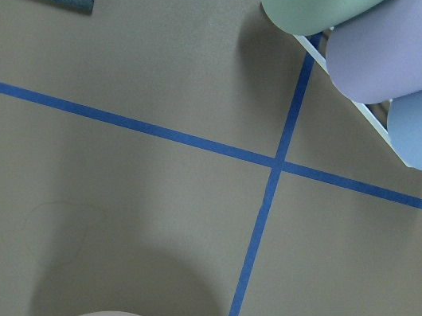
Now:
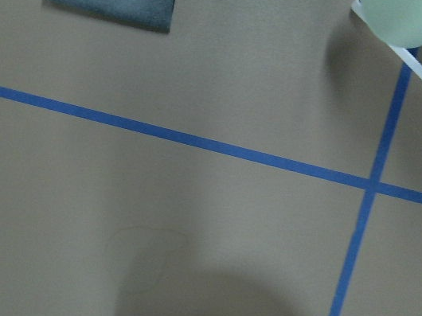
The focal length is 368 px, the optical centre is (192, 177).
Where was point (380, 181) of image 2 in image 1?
[285, 160]
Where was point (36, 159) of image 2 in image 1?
out of view
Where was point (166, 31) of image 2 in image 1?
[88, 12]
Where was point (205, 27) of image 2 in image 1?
[126, 10]
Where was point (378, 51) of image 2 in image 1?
[284, 41]
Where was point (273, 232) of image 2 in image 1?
[188, 206]
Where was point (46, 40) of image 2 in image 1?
out of view
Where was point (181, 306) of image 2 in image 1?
[100, 277]
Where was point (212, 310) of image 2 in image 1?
[131, 281]
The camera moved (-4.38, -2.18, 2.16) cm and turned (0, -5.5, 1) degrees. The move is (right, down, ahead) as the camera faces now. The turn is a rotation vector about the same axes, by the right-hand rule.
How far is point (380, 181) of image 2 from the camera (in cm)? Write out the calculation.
Match in image 1: (285, 160)
Lens distortion: small
With the camera's turn undone = (285, 160) rotated by (0, 5.5, -1) degrees = (323, 158)
Disparity in x = 323 - 380 = -57 px
Pixels from centre = 323 - 192 = 131 px
Depth = (focal length · move right - pixels from centre · move ahead) / disparity = (368 · (-4.38) - 131 · 2.16) / (-57) = (-1611.84 - 282.96) / (-57) = -1894.8 / (-57) = 33.2 cm
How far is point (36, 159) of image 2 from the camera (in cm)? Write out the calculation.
Match in image 1: out of view, so can't triangulate
Depth by eye ≈ 36.0 cm
